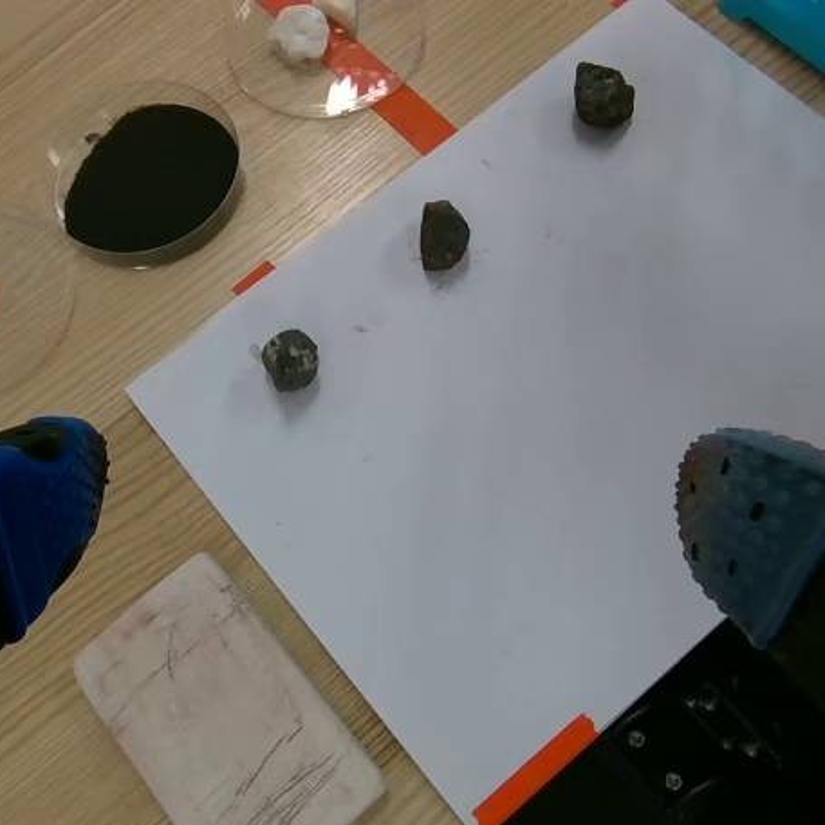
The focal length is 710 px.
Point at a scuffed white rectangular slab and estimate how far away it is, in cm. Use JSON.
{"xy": [222, 712], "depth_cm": 23.6}
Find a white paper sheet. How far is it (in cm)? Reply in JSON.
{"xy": [538, 452], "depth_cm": 26.3}
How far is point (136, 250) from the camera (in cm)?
29.7
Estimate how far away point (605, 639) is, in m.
0.242
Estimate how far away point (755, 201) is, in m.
0.282
